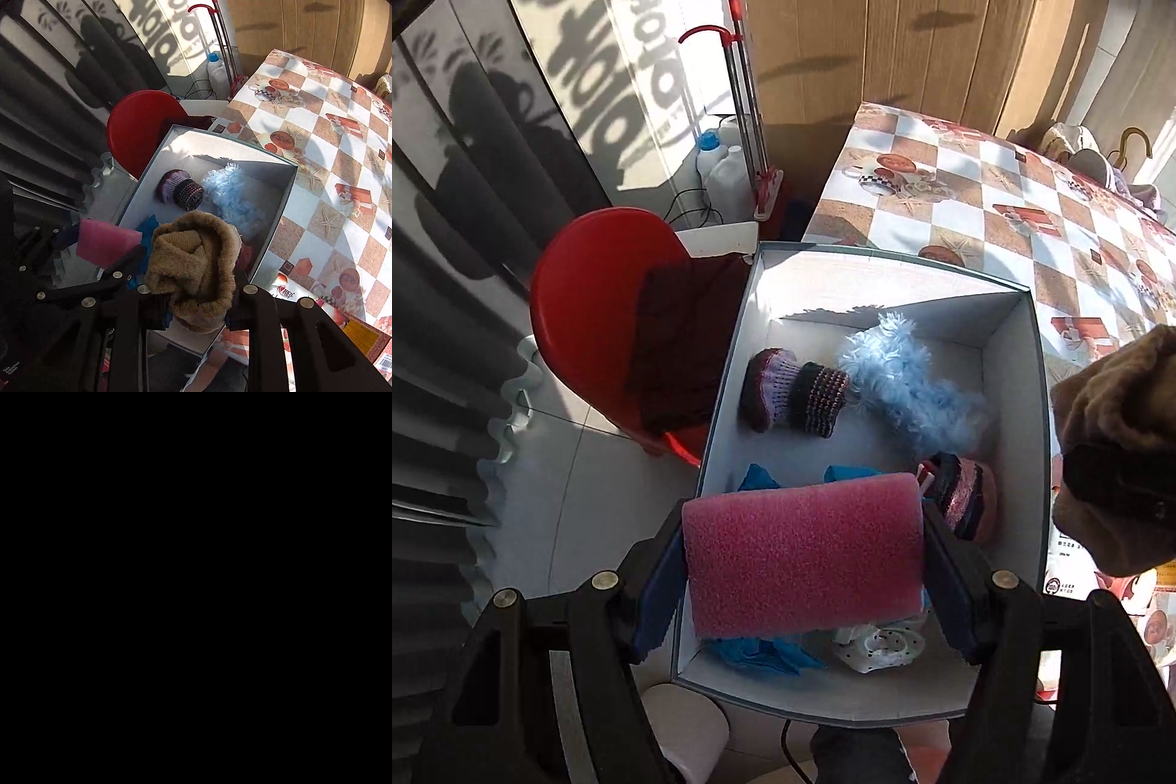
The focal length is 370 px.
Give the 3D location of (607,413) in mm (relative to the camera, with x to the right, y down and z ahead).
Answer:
(-280, 31, 542)

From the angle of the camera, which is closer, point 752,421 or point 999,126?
point 752,421

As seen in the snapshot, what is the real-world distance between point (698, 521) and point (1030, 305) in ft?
0.821

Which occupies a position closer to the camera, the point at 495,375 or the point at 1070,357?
the point at 1070,357

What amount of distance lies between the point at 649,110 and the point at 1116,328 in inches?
39.61

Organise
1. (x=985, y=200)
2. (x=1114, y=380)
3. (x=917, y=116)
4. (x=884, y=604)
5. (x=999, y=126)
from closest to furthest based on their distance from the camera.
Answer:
1. (x=1114, y=380)
2. (x=884, y=604)
3. (x=985, y=200)
4. (x=917, y=116)
5. (x=999, y=126)

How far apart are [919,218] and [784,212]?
27.00 inches

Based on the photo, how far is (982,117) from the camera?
0.502 meters

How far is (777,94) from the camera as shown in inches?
28.71

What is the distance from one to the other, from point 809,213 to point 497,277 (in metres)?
0.909

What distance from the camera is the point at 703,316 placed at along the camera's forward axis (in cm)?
61.2

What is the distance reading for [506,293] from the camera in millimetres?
776

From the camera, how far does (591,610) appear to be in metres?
0.061

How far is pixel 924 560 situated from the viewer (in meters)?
0.090

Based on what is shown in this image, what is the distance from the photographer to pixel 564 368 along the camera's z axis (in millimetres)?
441

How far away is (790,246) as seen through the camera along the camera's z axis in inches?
9.54

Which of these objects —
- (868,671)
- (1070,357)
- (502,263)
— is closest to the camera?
(868,671)

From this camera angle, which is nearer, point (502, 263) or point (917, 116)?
point (917, 116)

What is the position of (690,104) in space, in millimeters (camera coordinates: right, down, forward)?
(-283, -839, 818)

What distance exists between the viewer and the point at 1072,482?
0.079m

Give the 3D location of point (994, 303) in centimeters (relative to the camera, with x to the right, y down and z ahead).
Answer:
(15.9, -7.0, 24.5)

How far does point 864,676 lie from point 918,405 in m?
0.195

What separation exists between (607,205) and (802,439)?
1.107 meters
